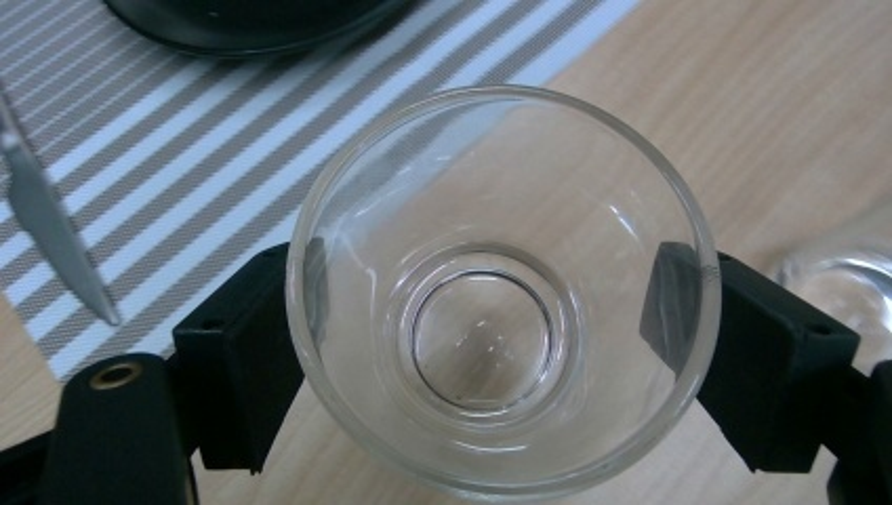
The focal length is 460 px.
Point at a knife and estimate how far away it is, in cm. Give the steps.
Pixel: (47, 215)
Edges: (23, 227), (62, 206)
Span in the image = √((62 - 23)² + (227 - 206)²) = 44 px
Physical span ≈ 2.1 cm
Depth = focal length · physical span / span in the image = 460 · 2.1 / 44 = 22.0 cm
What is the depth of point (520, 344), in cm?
16.4
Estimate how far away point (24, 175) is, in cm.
23.2
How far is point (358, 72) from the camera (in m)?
0.24
